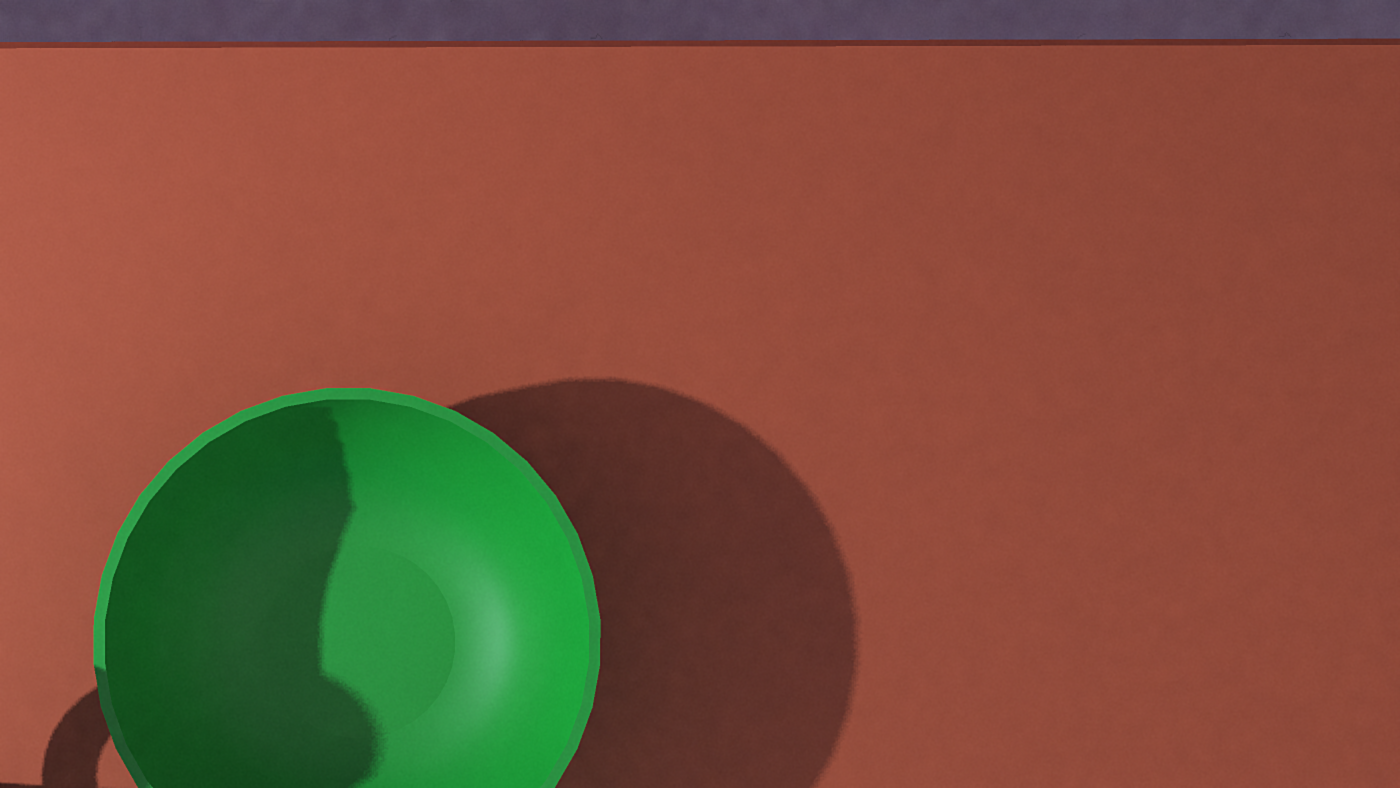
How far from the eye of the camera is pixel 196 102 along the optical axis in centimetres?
135.8

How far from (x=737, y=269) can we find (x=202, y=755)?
19.6cm

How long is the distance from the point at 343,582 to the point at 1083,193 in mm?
228

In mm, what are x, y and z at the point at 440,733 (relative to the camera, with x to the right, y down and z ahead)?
(-70, 92, 1343)

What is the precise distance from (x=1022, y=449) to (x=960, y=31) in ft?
2.467

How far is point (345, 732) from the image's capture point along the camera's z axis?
52.92 inches

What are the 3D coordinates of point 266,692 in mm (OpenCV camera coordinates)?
(-118, 81, 1345)

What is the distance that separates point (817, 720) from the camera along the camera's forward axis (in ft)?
4.422

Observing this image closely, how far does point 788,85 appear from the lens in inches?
53.45

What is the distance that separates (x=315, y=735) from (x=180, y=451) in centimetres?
9.4

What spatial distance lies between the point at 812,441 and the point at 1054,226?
0.089 meters

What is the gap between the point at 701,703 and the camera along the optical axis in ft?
4.424

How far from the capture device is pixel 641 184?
4.449 feet

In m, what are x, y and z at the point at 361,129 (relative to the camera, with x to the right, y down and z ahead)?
(-0.093, -0.072, 1.357)

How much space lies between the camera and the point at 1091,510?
4.431 ft

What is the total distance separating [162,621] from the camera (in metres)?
1.331

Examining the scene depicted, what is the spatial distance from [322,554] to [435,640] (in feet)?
0.127

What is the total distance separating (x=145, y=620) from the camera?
4.347ft
